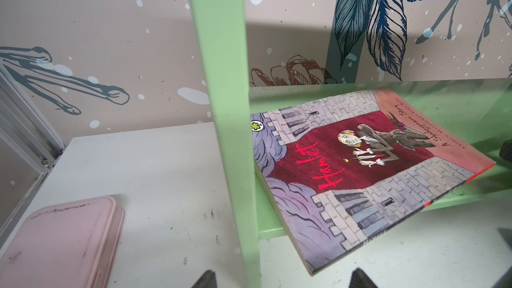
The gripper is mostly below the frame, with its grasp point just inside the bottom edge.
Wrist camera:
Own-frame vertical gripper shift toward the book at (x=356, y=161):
Up.
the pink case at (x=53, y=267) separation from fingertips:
246 mm.
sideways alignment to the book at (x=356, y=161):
Right 61 mm.
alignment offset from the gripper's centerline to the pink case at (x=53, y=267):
Left 221 mm / down 84 mm.
